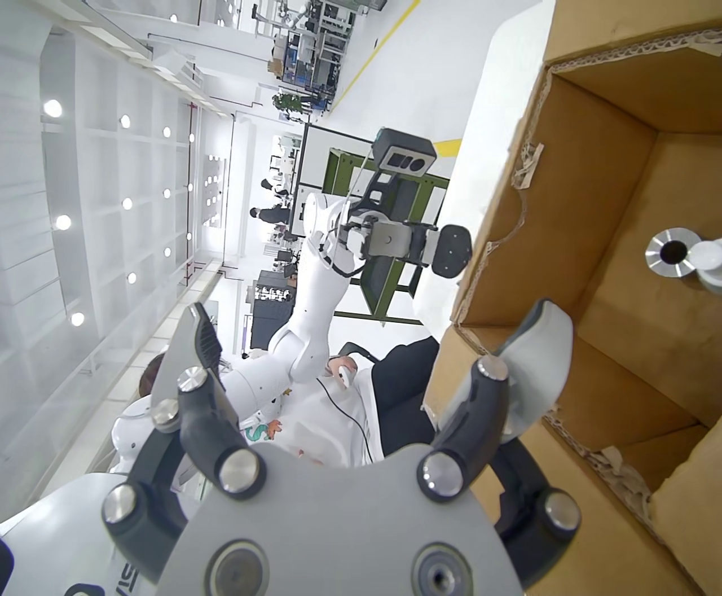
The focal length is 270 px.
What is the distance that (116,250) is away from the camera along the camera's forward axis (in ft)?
15.572

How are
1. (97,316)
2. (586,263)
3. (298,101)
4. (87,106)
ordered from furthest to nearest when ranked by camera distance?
(298,101)
(97,316)
(87,106)
(586,263)

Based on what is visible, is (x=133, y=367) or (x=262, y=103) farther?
(x=262, y=103)

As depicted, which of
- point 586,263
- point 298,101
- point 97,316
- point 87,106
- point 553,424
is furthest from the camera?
point 298,101

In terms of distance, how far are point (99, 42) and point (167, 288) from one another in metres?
4.541

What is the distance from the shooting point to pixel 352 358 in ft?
3.535

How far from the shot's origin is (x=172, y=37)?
4.314 m

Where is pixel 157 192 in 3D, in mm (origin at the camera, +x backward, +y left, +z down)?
(-5574, 4118, -1975)

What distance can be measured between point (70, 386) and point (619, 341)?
6.183 meters

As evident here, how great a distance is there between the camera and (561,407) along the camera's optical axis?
0.170 metres

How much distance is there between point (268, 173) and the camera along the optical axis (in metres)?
6.272

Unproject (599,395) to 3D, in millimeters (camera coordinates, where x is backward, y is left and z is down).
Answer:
(-187, -187, 83)

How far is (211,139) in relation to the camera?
6264 mm

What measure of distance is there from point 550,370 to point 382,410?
2.863 feet

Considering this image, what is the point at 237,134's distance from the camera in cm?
618.2

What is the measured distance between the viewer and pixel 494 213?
0.234m

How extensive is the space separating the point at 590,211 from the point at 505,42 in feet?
1.276

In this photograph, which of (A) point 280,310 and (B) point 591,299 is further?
(A) point 280,310

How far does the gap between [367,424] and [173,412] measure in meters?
0.891

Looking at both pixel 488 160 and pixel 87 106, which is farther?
pixel 87 106

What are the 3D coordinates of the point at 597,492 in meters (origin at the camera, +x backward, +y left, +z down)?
(-0.129, -0.134, 0.113)

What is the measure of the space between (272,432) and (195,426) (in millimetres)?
871

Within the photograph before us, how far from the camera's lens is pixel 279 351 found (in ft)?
1.760
